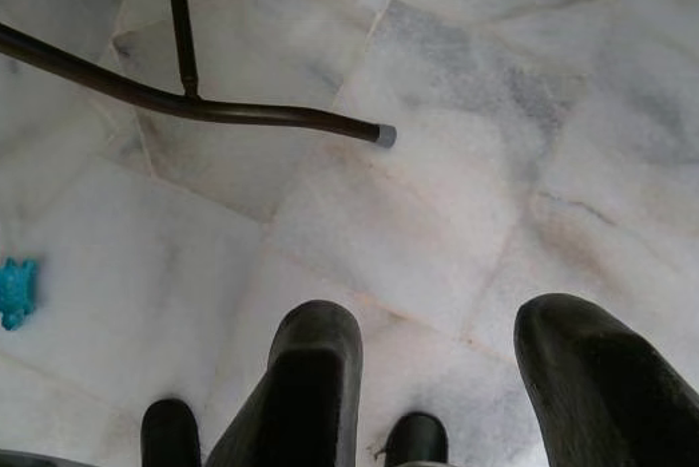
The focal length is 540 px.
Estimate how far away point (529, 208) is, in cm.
63.9
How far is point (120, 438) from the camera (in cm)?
64.3
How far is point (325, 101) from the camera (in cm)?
66.4
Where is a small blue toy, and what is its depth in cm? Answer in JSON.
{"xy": [8, 292], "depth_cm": 66.6}
